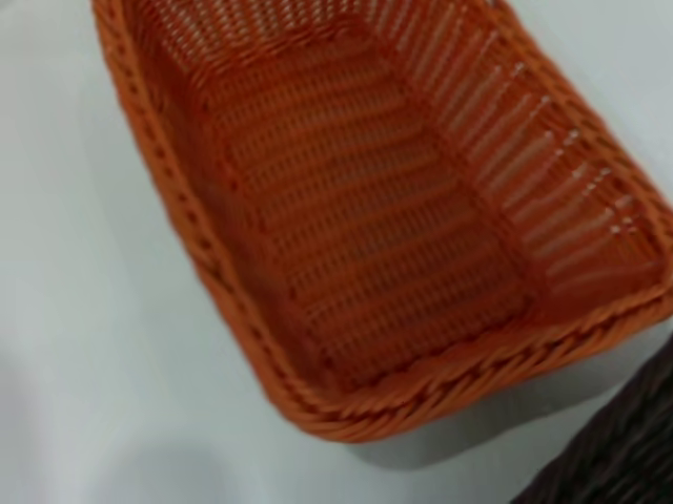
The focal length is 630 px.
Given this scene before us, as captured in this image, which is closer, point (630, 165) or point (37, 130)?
point (630, 165)

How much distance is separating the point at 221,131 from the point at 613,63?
0.27m

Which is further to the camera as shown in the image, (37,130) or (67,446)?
(37,130)

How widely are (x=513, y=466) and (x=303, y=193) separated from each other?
18.1 centimetres

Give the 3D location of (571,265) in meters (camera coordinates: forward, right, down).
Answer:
(0.322, 0.115, 0.006)

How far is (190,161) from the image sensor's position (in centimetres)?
30.9

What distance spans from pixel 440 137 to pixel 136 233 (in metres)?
0.18

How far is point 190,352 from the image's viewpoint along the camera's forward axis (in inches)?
12.96

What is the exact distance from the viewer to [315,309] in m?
0.33

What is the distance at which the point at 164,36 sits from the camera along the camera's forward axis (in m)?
0.37

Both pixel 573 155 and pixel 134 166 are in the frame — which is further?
pixel 134 166

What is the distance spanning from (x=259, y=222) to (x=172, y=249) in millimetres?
51

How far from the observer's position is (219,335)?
1.096 feet

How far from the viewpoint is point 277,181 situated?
0.36 metres

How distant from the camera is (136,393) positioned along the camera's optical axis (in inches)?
12.54

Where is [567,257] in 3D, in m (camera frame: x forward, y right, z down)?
(0.325, 0.113, 0.002)

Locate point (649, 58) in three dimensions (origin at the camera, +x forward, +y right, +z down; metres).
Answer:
(0.446, 0.212, -0.136)

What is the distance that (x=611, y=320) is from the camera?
25.7 centimetres

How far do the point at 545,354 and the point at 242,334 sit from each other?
0.12 meters

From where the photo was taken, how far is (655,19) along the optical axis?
46.4cm

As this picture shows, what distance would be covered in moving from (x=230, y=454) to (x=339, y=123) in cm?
19.8
